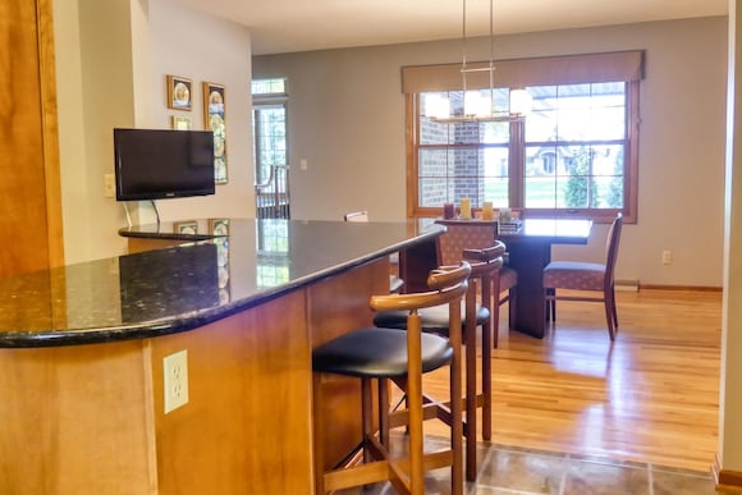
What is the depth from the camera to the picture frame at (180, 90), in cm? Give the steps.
Edge pixels: (178, 76), (178, 110)
Real size parallel to the image plane ≈ 26.7 cm
Size in pixels = 110 − 76 = 34 px
Focal length ≈ 610 px
Distance = focal length × real size / size in pixels = 610 × 26.7 / 34 = 479.0 cm
